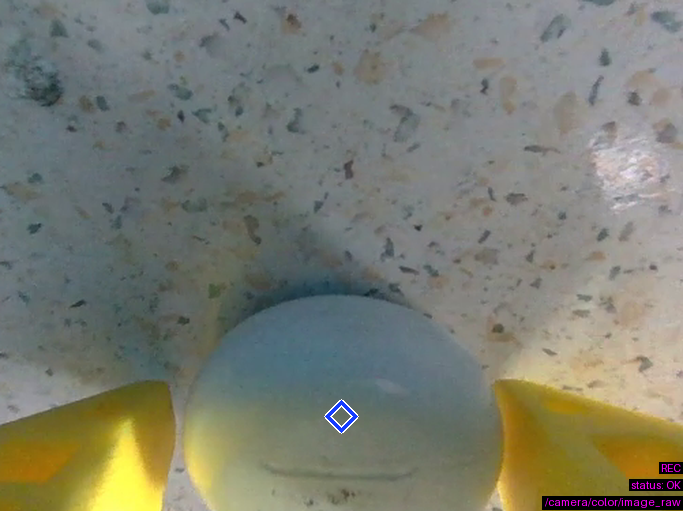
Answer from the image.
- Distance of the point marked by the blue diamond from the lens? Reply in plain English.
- Along the camera's viewing axis, the point marked by the blue diamond is 71 mm out.
